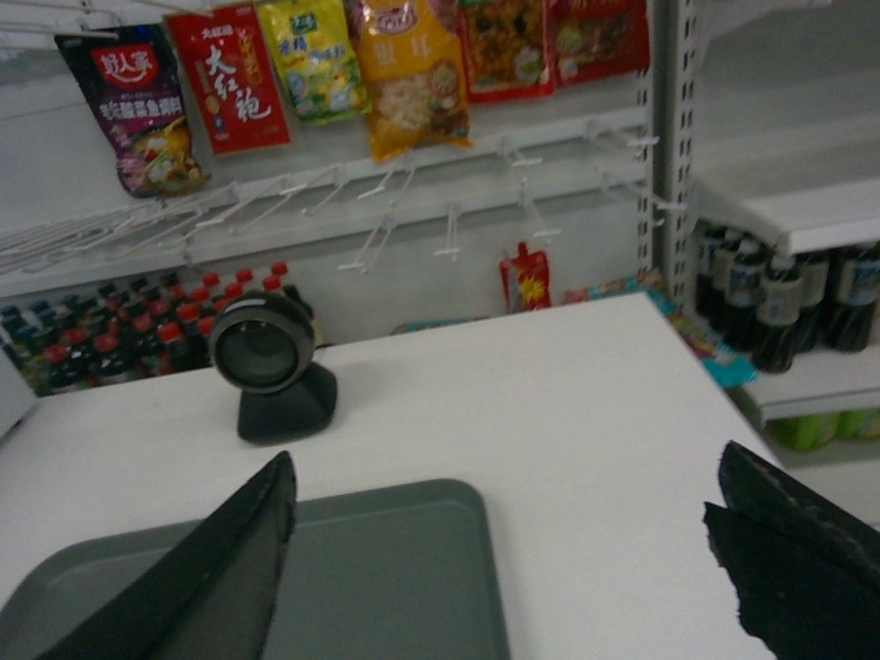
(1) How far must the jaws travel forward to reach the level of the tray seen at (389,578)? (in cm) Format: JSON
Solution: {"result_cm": 16.6}
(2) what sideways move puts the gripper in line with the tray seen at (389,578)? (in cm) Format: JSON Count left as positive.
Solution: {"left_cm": 5.3}
